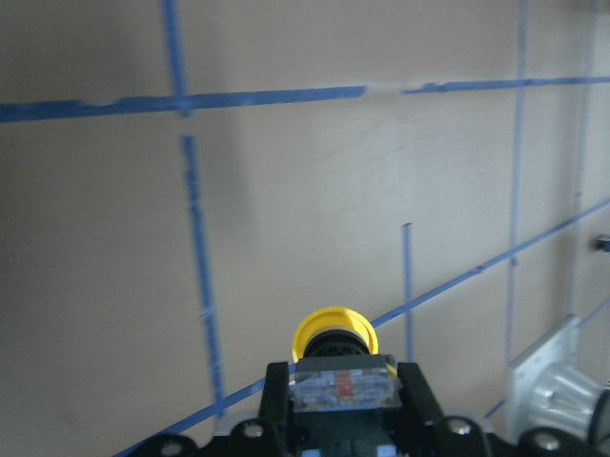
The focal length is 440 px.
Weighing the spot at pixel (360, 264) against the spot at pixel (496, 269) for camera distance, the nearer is the spot at pixel (360, 264).
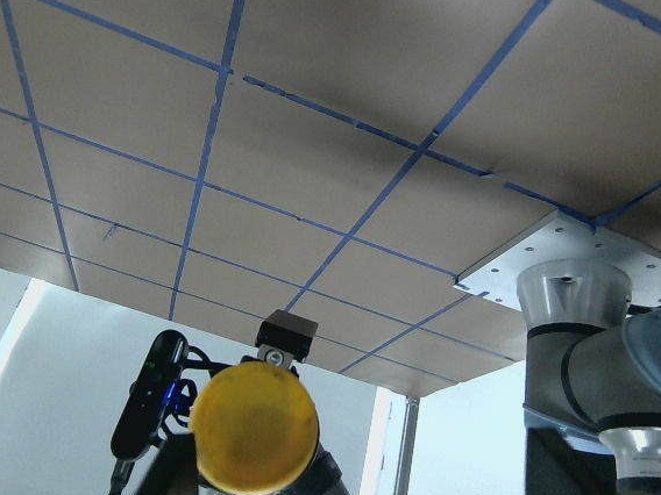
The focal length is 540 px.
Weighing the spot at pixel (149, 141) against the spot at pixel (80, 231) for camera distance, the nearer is the spot at pixel (149, 141).
